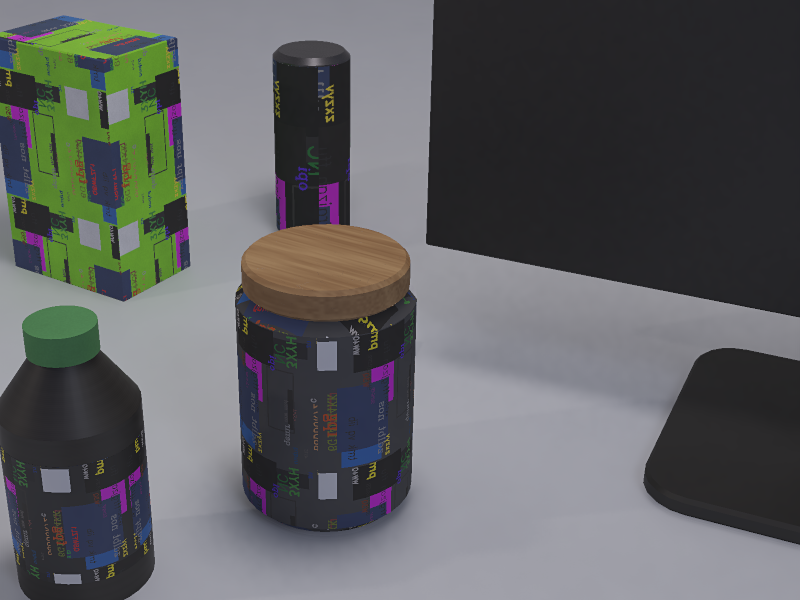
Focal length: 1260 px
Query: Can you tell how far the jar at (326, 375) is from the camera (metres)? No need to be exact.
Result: approximately 0.55 m
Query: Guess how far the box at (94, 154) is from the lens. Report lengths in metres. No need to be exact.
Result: approximately 0.77 m
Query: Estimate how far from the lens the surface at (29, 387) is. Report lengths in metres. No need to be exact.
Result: approximately 0.51 m
